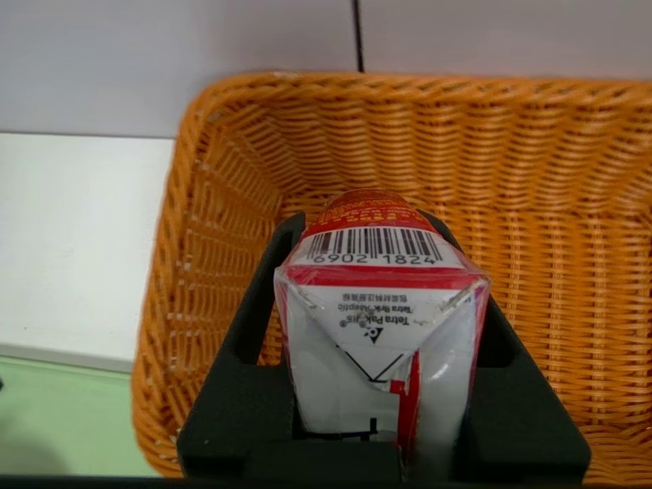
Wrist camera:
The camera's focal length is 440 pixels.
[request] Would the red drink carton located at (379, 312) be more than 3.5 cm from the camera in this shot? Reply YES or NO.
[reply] YES.
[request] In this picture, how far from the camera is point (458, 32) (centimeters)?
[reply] 18.5 cm.
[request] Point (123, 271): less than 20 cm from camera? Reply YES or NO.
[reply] NO.
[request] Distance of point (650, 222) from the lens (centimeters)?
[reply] 25.6 cm.
